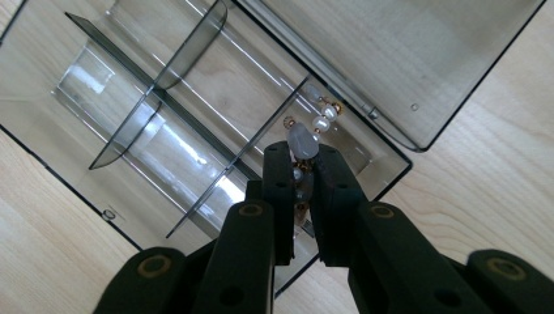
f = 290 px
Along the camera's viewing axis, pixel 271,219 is 6.9 centimetres out.
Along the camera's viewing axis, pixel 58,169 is 14.7 centimetres out.
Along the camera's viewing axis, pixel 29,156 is 19.2 centimetres out.
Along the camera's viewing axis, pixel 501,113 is 16.1 centimetres out.
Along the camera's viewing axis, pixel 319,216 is 8.6 centimetres out.
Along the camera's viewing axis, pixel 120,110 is 18.3 centimetres out.
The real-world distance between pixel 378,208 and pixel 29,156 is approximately 22.9 centimetres.
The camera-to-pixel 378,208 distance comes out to 7.4 centimetres.
